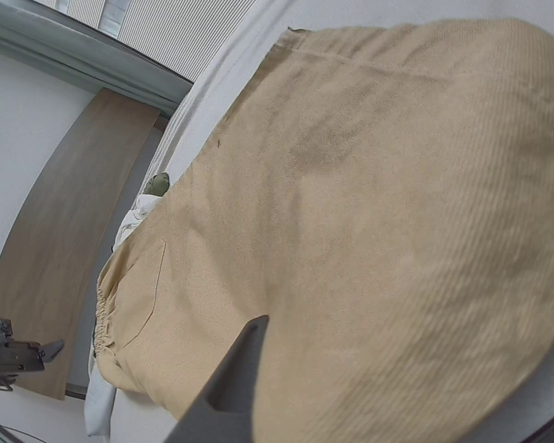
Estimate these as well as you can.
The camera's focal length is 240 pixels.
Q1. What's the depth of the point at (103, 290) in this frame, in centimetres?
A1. Looks like 36.7 centimetres.

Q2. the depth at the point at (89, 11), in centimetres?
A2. About 74.9 centimetres from the camera.

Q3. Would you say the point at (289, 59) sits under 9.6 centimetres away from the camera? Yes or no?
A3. No.

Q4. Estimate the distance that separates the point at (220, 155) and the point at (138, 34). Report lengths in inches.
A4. Approximately 51.3 inches.

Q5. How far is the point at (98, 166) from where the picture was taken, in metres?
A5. Its depth is about 0.945 metres.

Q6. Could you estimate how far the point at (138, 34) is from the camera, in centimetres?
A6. About 90.9 centimetres from the camera.

